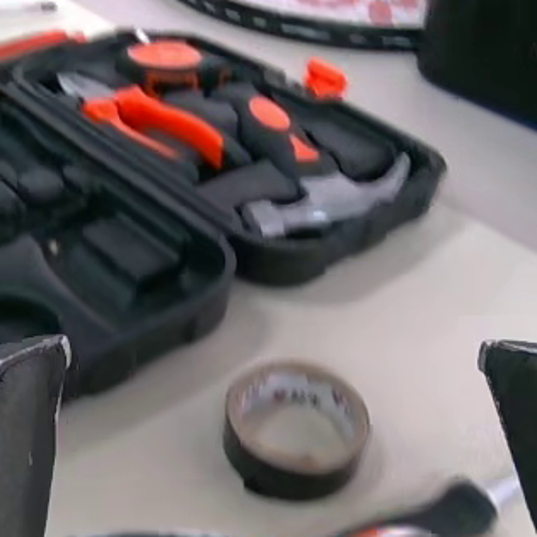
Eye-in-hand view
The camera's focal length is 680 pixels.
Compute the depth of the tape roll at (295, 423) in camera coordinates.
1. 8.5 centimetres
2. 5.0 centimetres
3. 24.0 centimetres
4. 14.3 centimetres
3
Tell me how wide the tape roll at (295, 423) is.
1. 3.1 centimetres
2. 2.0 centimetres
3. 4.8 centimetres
3
